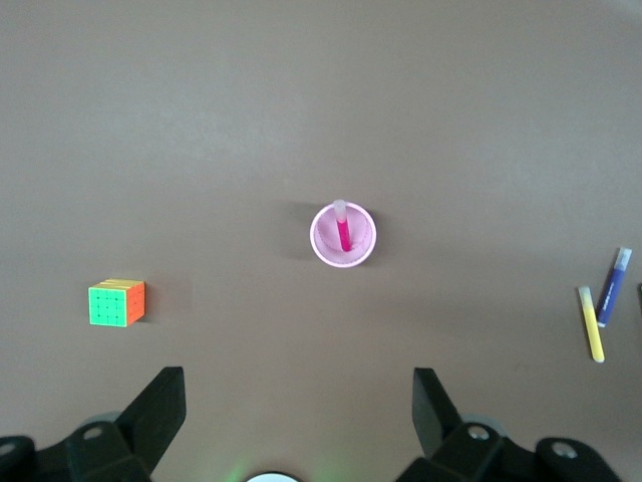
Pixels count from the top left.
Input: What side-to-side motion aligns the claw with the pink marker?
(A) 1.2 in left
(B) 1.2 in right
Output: B
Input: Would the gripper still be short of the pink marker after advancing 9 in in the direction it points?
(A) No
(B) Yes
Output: B
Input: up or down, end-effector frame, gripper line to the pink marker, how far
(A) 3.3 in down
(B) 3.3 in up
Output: B
